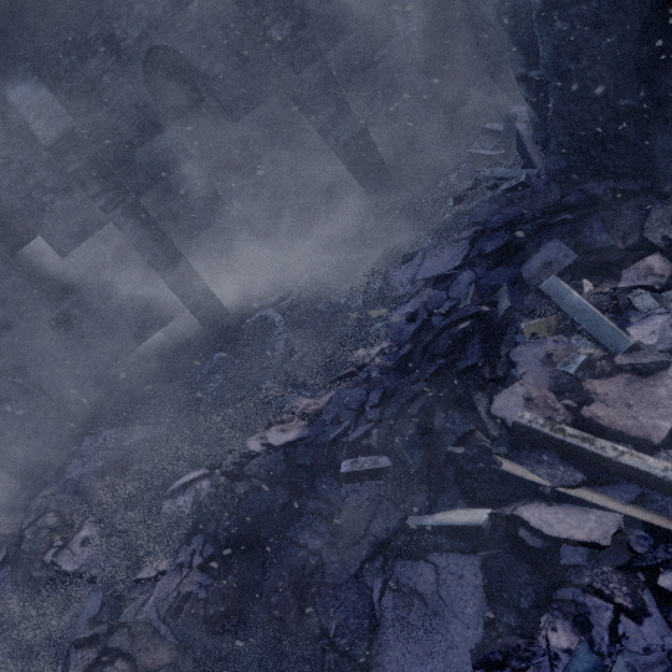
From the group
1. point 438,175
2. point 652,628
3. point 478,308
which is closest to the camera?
point 652,628

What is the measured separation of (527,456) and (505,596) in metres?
1.19

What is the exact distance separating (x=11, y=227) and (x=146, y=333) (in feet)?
10.8

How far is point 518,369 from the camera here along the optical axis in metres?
4.91

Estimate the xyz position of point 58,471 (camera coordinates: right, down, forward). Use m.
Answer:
(-6.13, 2.99, 9.53)

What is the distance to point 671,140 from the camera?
590cm

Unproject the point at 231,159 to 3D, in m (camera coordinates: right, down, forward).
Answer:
(-2.31, -3.76, 10.41)

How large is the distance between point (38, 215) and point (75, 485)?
5322 mm

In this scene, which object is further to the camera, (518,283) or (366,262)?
(366,262)

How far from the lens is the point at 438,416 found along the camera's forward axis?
4884mm

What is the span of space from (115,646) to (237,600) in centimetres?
143

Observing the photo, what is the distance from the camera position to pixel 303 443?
548cm

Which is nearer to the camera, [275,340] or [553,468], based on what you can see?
[553,468]

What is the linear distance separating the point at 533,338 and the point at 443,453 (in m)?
1.60

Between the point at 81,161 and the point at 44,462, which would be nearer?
the point at 81,161

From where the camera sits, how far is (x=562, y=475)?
3.96m

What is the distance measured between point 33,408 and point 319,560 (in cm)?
827

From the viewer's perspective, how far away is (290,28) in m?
8.83

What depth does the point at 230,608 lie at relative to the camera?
4.60 meters

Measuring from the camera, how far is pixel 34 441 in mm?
9322

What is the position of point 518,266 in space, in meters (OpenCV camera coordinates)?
(2.31, -0.85, 6.47)

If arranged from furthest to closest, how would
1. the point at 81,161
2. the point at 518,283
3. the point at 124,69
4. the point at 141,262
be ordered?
the point at 141,262, the point at 124,69, the point at 81,161, the point at 518,283

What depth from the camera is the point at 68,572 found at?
6402mm
